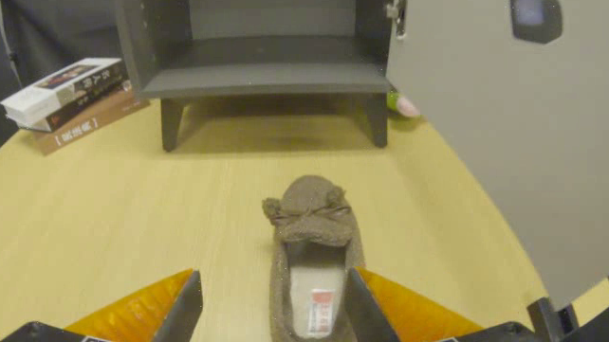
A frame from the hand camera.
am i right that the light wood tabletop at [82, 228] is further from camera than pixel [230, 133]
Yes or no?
No
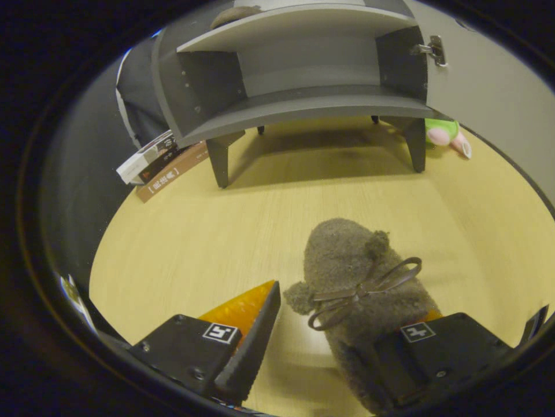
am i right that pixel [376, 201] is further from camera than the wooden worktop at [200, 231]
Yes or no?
No
